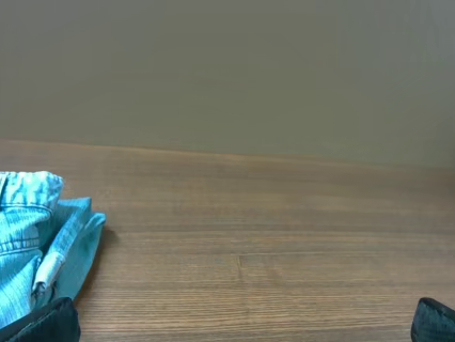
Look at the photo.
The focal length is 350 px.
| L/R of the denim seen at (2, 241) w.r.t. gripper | left |
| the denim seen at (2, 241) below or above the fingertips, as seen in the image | above |
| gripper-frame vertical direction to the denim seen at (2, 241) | down |
